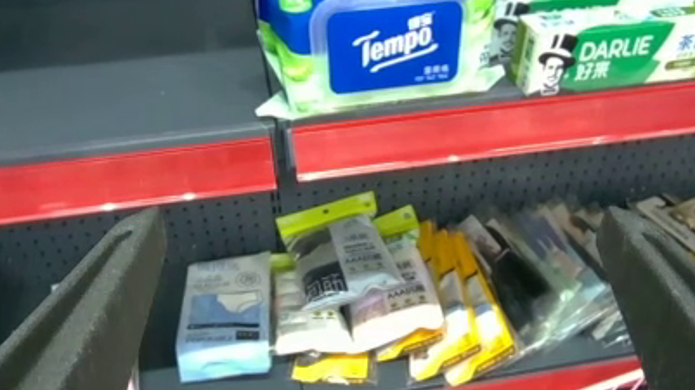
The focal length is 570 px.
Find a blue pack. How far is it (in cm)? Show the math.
Pixel: (373, 33)
Opposite edges: (260, 34), (492, 20)
Size in the image = √((492 − 260)² + (34 − 20)²) = 232 px
Physical size ≈ 16.6 cm
Distance from the camera = focal length × physical size / size in the image = 570 × 16.6 / 232 = 40.8 cm
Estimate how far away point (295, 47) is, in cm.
39.2
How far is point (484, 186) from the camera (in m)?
0.916
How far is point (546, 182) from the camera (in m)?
0.936
